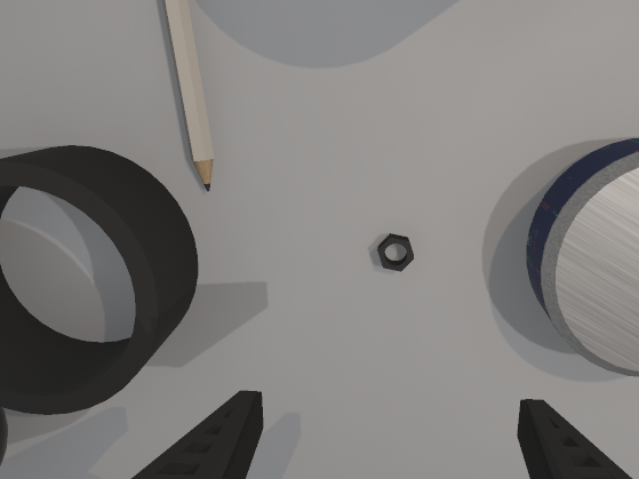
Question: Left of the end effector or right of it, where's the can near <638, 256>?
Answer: right

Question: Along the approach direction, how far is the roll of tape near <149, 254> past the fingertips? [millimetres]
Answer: 81

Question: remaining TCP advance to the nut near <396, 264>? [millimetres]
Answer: 120

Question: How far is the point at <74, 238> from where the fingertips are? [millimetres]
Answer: 180

